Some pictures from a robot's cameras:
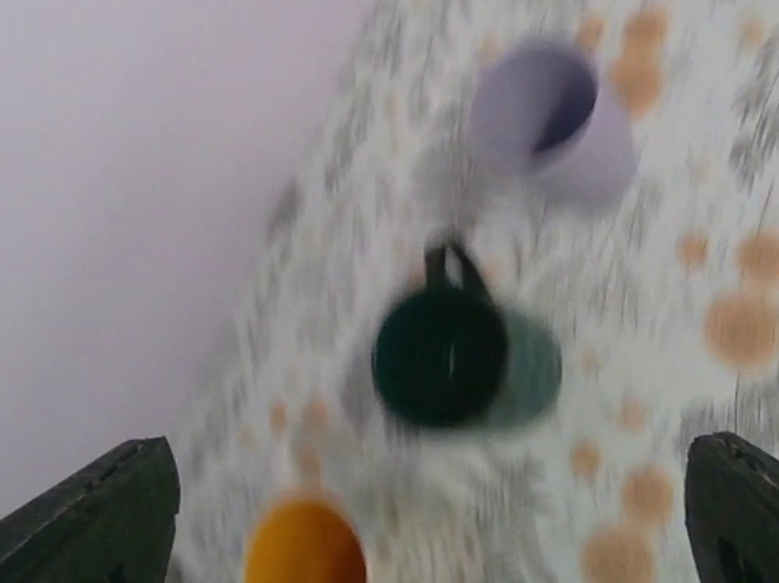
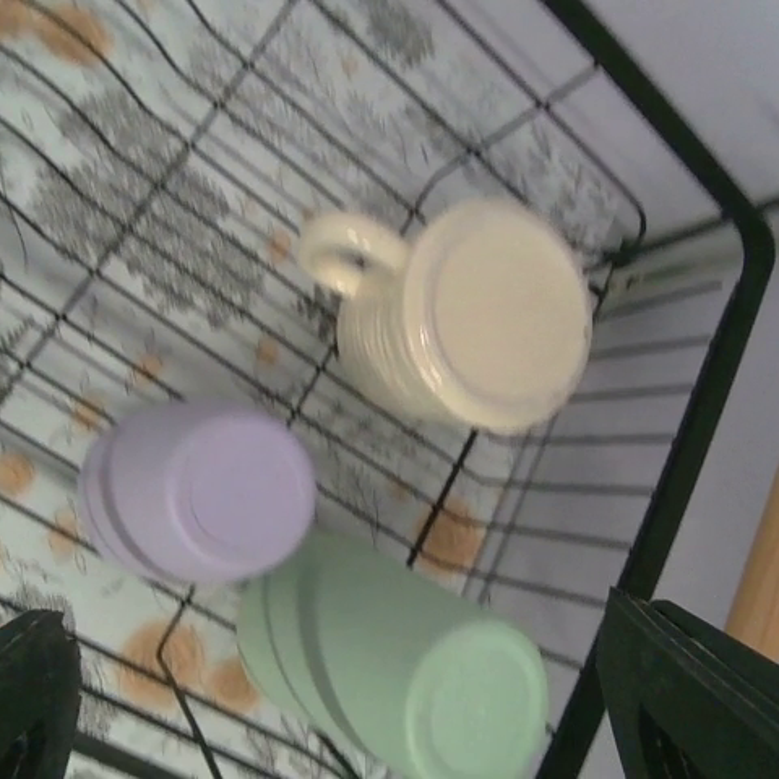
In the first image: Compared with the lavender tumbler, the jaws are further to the left in the image.
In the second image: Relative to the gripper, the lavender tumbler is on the left.
